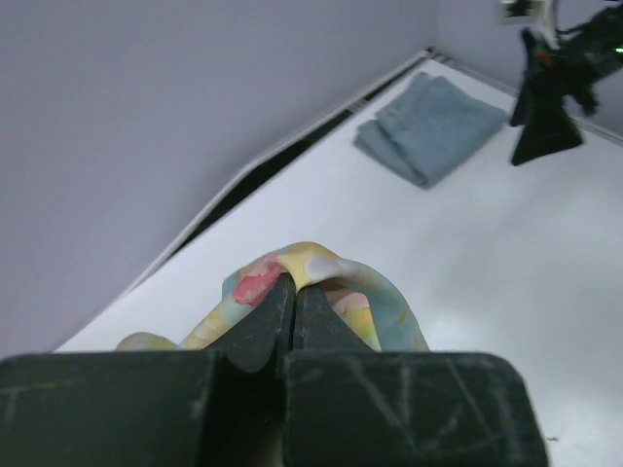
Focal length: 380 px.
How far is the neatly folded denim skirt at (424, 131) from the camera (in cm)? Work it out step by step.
Real span ≈ 22.9 cm
Opposite edges: (385, 166), (467, 94)
Apparent span = √((467 - 385)² + (166 - 94)²) = 109 px
Depth = focal length · real span / apparent span = 380 · 22.9 / 109 = 79.8 cm
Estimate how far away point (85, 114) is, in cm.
47.3
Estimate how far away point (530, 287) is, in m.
0.60
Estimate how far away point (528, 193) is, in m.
0.69
